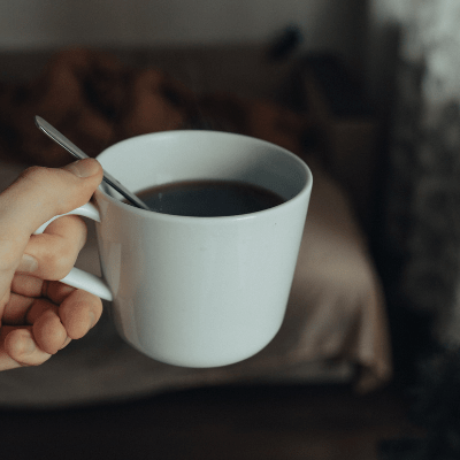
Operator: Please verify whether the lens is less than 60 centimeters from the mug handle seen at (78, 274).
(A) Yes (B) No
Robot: (A) Yes
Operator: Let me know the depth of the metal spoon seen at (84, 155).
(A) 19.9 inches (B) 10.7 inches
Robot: (B) 10.7 inches
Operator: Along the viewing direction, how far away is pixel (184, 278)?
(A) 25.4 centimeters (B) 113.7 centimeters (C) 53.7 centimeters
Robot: (A) 25.4 centimeters
